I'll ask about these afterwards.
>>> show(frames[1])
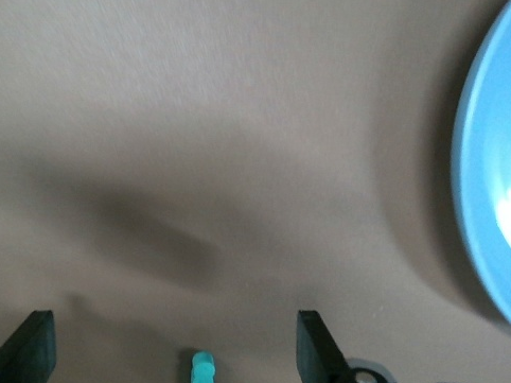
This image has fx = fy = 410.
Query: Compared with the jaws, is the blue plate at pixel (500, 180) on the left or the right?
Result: right
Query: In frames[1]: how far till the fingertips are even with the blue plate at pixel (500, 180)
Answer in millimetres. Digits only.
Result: 15
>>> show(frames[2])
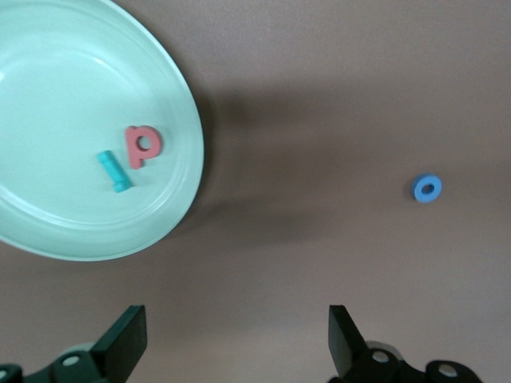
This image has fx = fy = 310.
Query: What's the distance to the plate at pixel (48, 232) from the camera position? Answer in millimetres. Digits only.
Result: 249
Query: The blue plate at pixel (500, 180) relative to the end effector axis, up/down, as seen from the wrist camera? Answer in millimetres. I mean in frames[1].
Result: up by 54
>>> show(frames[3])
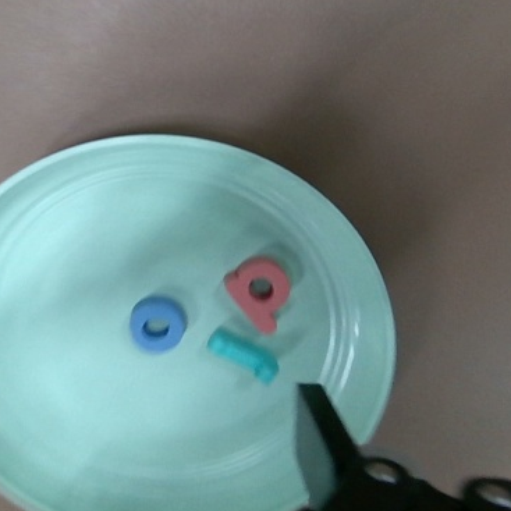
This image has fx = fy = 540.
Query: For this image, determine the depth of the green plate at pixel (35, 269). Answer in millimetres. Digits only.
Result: 236
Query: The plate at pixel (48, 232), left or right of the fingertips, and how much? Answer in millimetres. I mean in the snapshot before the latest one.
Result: left by 160
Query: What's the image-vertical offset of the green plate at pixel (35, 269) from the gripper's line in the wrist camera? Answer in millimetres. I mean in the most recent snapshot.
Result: up by 22
